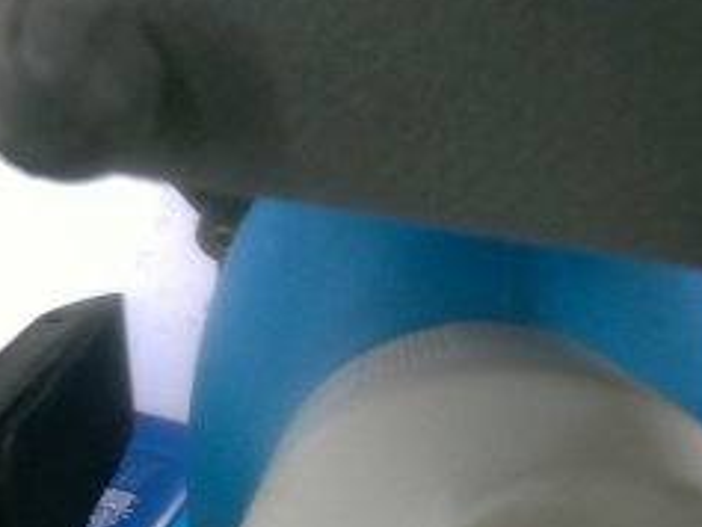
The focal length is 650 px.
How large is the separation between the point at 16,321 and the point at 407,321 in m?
0.377

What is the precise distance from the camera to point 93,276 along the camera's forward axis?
14.83 inches

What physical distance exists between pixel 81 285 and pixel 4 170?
0.264ft

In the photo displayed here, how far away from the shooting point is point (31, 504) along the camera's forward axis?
0.230ft

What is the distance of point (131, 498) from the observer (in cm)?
30.0

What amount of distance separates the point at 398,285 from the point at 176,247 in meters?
0.317

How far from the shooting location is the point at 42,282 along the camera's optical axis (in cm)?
37.8

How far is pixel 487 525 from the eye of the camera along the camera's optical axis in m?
0.043

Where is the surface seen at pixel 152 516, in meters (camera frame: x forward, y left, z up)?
(0.291, 0.093, -0.118)

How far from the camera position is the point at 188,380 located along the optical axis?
38.7cm

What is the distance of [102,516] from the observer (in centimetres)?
28.1

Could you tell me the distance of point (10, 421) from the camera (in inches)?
2.66

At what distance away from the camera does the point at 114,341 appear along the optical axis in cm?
9.7

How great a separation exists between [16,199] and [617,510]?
0.394 m

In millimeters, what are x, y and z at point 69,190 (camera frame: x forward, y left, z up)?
(367, 164, 42)

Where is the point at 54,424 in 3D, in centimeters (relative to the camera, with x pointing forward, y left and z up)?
(7.6, 3.6, -2.0)
